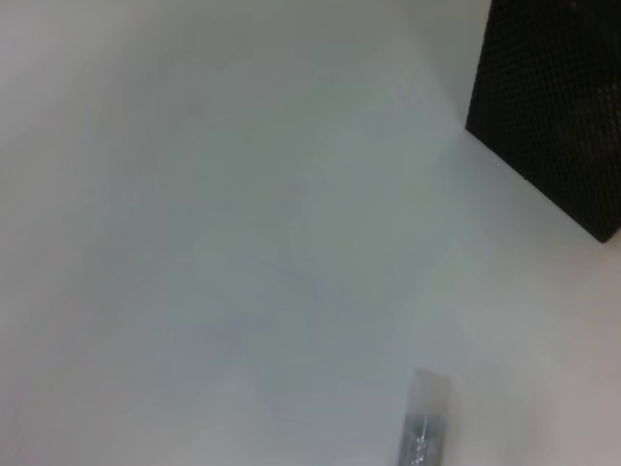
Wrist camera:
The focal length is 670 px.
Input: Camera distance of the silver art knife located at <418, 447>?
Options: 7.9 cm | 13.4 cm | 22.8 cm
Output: 22.8 cm
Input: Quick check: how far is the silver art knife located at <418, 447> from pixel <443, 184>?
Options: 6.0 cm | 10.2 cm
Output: 10.2 cm
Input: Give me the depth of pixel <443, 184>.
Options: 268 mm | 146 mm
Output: 268 mm
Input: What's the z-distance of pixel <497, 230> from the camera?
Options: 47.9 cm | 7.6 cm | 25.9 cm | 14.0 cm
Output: 25.9 cm
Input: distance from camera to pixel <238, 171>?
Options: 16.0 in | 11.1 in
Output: 11.1 in
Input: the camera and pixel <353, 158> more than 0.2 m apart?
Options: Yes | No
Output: Yes
